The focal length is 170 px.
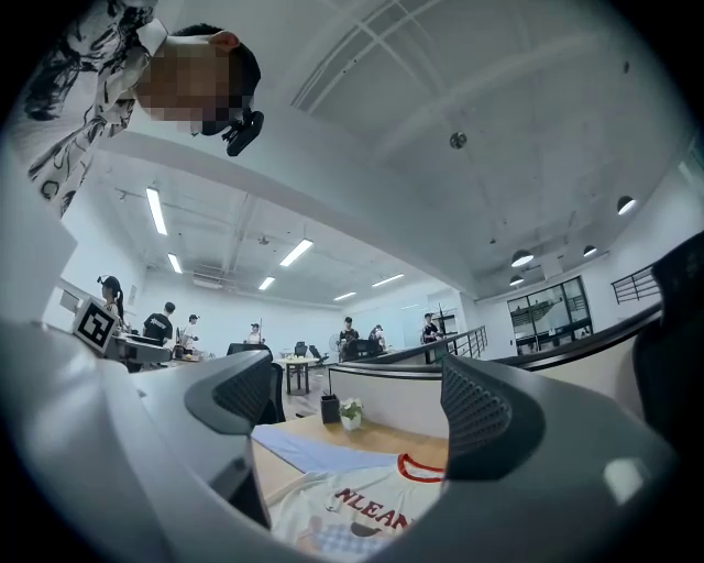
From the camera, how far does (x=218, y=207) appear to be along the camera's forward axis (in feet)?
8.19

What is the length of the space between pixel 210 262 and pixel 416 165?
5.91 metres

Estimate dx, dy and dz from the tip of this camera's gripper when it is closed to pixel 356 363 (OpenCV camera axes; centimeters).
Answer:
(4.3, 50.5, 86.8)

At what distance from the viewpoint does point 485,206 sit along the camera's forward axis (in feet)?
9.59

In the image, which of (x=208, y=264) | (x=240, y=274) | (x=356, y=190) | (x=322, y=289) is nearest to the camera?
(x=356, y=190)

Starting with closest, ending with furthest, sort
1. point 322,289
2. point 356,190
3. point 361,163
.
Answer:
point 356,190 → point 361,163 → point 322,289

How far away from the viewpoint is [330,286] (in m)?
6.80

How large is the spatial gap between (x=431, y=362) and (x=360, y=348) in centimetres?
108.2

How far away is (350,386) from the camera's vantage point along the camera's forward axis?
0.81 meters

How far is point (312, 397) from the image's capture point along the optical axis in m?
2.94

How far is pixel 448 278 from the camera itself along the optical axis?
3184 mm

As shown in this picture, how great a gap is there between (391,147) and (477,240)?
378.1 centimetres

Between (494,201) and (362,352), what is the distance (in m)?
4.02

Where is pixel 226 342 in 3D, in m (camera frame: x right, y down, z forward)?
(-4.098, 2.213, 4.463)

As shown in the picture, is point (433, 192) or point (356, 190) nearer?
point (356, 190)

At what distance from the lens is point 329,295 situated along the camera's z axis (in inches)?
264.61

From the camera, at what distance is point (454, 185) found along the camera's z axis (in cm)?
255.6

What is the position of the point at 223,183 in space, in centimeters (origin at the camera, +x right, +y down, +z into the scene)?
(-87.8, -63.5, 89.1)

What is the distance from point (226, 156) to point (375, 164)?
1930 mm

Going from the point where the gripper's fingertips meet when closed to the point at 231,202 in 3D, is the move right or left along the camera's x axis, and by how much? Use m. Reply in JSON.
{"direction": "left", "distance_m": 2.150}

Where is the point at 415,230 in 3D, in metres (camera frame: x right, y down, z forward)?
(0.952, -0.667, 2.338)

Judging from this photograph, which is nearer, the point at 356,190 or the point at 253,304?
the point at 356,190

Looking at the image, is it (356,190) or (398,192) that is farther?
(398,192)

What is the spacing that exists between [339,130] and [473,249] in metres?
4.91

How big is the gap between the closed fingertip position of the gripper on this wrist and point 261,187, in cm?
127.2

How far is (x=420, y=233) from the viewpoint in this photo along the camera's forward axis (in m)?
2.47

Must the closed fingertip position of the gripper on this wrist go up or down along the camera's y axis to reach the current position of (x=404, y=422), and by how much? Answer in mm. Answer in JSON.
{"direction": "down", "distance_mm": 567}
